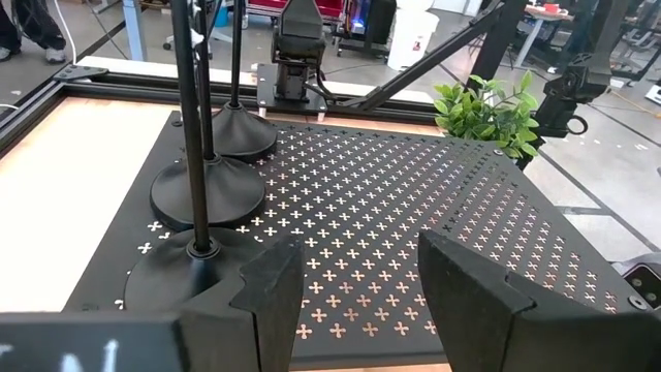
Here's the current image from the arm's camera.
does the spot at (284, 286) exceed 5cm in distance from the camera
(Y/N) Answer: Y
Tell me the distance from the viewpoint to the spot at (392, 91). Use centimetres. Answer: The depth is 63.0cm.
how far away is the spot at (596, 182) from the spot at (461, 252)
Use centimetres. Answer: ~291.6cm
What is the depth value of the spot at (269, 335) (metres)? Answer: It's about 0.066m away.
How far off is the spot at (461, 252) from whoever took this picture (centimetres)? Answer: 8.6cm, roughly.
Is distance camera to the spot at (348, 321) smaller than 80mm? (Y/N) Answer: N
